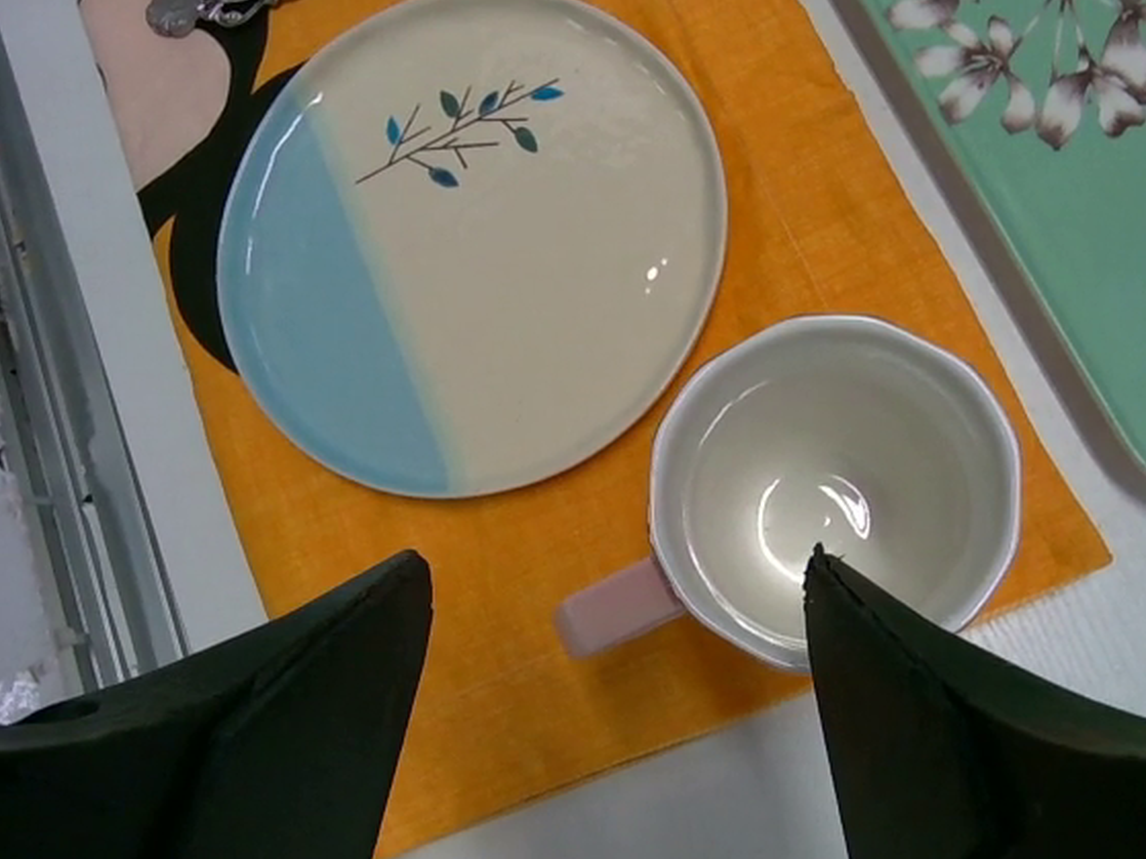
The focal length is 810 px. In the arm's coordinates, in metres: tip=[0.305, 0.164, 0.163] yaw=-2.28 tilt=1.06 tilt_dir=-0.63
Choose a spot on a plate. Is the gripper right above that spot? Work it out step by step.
Plate: at (474, 240)
Spot straight below the gripper: (654, 585)
Gap right in the image ≈ -0.084 m
Gap up in the image ≈ 0.138 m
Image right, in the arm's axes = (cos(yaw), sin(yaw)) = (cos(-2.28), sin(-2.28)) = (-0.651, -0.759)
Image up, in the arm's axes = (-sin(yaw), cos(yaw)) = (0.759, -0.651)
Move = gap right × image right + gap up × image up = -0.084 × (-0.651, -0.759) + 0.138 × (0.759, -0.651) = (0.159, -0.026) m
Target = tip + move = (0.305, 0.164) + (0.159, -0.026) = (0.464, 0.138) m
Length of the move = √(0.159² + (-0.026)²) = 0.161 m
Lined up (within 0.02 m)? 0.161 ≥ 0.02, so no
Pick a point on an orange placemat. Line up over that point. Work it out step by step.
Orange placemat: at (515, 722)
Spot straight below the gripper: (654, 585)
Gap right in the image ≈ -0.064 m
Gap up in the image ≈ -0.045 m
Image right, in the arm's axes = (cos(yaw), sin(yaw)) = (cos(-2.28), sin(-2.28)) = (-0.651, -0.759)
Image up, in the arm's axes = (-sin(yaw), cos(yaw)) = (0.759, -0.651)
Move = gap right × image right + gap up × image up = -0.064 × (-0.651, -0.759) + (-0.045) × (0.759, -0.651) = (0.008, 0.078) m
Target = tip + move = (0.305, 0.164) + (0.008, 0.078) = (0.313, 0.242) m
Length of the move = √(0.008² + 0.078²) = 0.078 m
Already lined up (within 0.02 m)? 0.078 ≥ 0.02, so no
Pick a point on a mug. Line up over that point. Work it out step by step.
Mug: at (835, 431)
Spot straight below the gripper: (654, 585)
Gap right in the image ≈ 0.048 m
Gap up in the image ≈ 0.044 m
Image right, in the arm's axes = (cos(yaw), sin(yaw)) = (cos(-2.28), sin(-2.28)) = (-0.651, -0.759)
Image up, in the arm's axes = (-sin(yaw), cos(yaw)) = (0.759, -0.651)
Move = gap right × image right + gap up × image up = 0.048 × (-0.651, -0.759) + 0.044 × (0.759, -0.651) = (0.002, -0.065) m
Target = tip + move = (0.305, 0.164) + (0.002, -0.065) = (0.307, 0.099) m
Length of the move = √(0.002² + (-0.065)²) = 0.065 m
Already lined up (within 0.02 m)? 0.065 ≥ 0.02, so no
